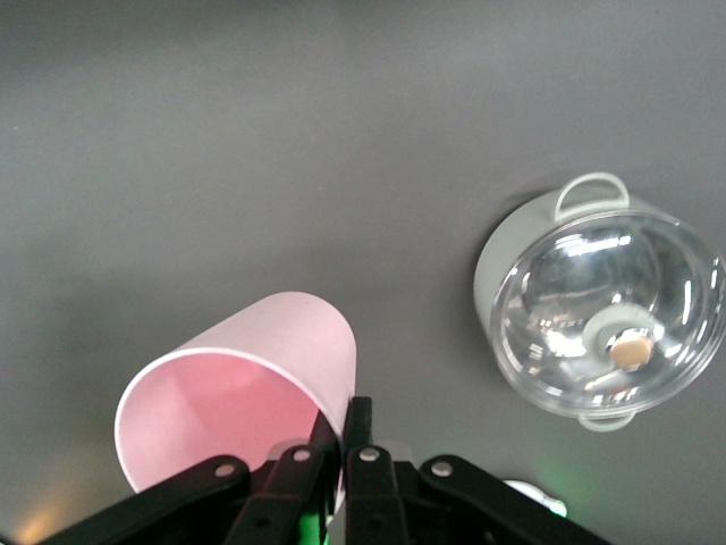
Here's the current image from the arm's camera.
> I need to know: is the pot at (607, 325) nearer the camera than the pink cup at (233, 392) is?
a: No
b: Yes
a: No
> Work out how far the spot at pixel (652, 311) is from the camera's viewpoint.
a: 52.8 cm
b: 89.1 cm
a: 52.8 cm
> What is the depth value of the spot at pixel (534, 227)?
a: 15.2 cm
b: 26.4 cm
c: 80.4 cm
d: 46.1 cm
d: 46.1 cm
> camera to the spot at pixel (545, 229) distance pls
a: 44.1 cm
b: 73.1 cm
a: 44.1 cm
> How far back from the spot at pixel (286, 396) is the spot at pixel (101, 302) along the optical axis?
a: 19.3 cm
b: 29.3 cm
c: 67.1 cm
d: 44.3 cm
d: 44.3 cm
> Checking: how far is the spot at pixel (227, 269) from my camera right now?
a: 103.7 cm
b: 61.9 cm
b: 61.9 cm
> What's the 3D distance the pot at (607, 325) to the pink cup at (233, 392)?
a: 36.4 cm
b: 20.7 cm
a: 36.4 cm
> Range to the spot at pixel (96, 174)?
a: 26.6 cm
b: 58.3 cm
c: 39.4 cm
b: 58.3 cm
